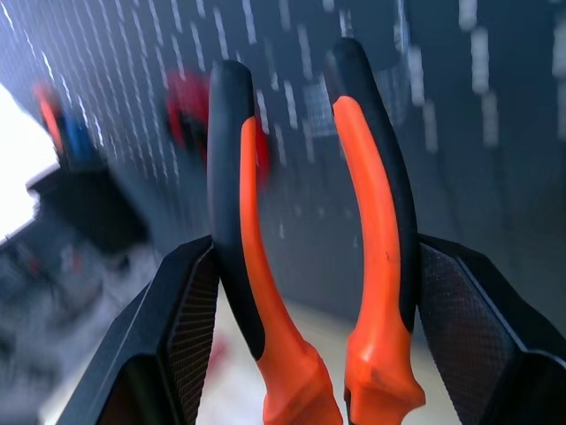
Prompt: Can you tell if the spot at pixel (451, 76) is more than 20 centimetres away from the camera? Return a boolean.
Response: False

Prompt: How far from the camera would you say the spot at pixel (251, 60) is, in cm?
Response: 18.5 centimetres.

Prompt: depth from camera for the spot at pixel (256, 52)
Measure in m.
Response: 0.180 metres.

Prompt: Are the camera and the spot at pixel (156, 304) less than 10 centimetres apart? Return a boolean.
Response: True

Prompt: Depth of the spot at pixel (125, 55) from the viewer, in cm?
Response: 25.3 centimetres.

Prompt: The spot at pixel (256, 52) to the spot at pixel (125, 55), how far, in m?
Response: 0.128 metres.

